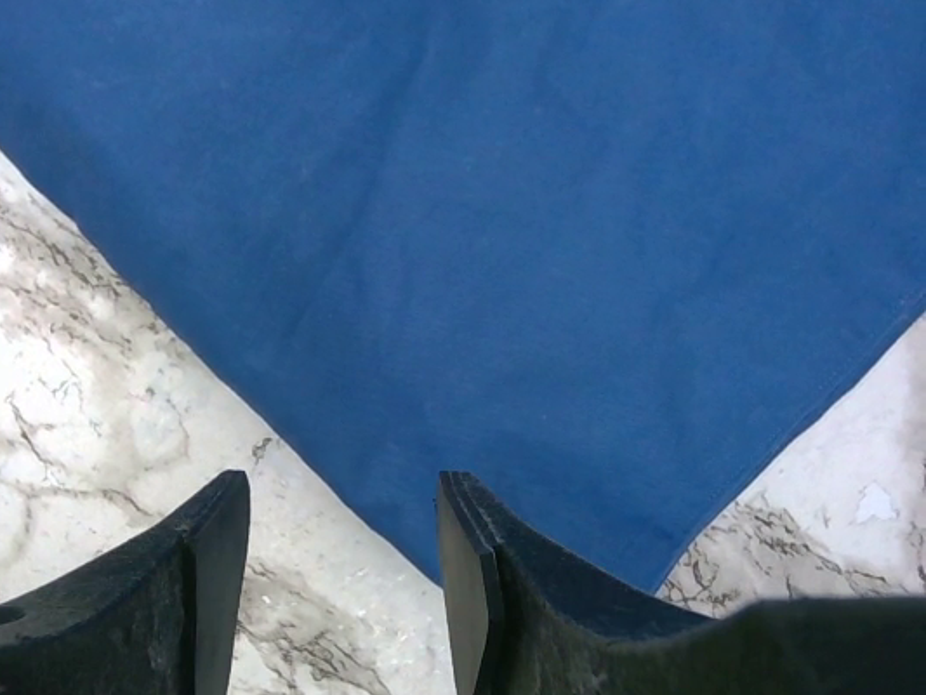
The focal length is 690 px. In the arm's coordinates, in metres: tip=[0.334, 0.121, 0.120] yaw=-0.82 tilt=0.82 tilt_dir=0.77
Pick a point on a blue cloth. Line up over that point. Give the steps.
Blue cloth: at (568, 240)
Where the gripper would land: (356, 437)
Gap right in the image ~ 0.071 m
Gap up in the image ~ 0.065 m
Image right, in the arm's axes = (cos(yaw), sin(yaw)) = (cos(-0.82), sin(-0.82)) = (0.682, -0.731)
Image up, in the arm's axes = (-sin(yaw), cos(yaw)) = (0.731, 0.682)
Move = gap right * image right + gap up * image up = 0.071 * (0.682, -0.731) + 0.065 * (0.731, 0.682) = (0.096, -0.008) m
Goal = tip + move = (0.334, 0.121) + (0.096, -0.008) = (0.430, 0.113) m
Distance to move = sqrt(0.096**2 + (-0.008)**2) = 0.096 m
Already lined up (within 0.02 m)? 0.096 >= 0.02, so no
